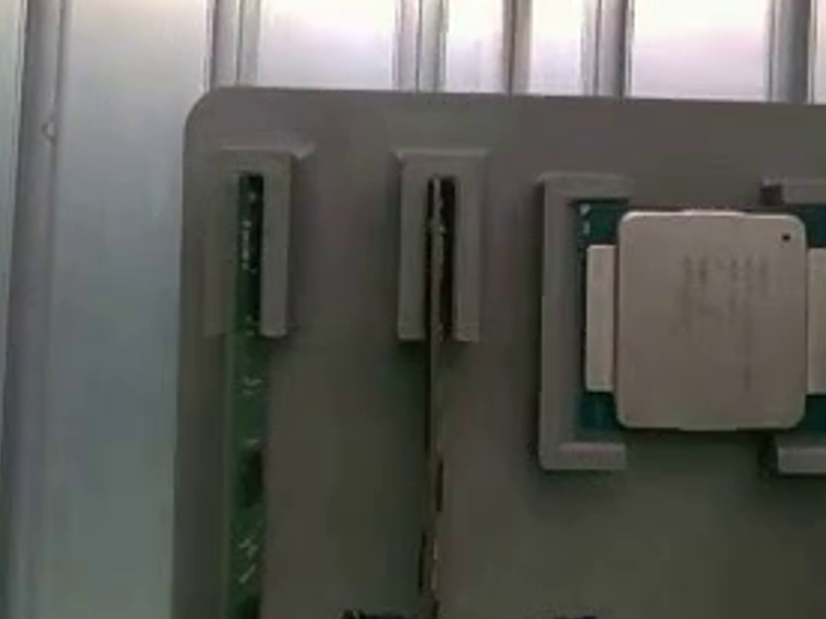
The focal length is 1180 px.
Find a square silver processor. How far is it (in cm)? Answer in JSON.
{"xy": [710, 282], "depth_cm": 22.9}
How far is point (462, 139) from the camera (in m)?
0.24
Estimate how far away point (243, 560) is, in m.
0.22
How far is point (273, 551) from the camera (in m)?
0.24
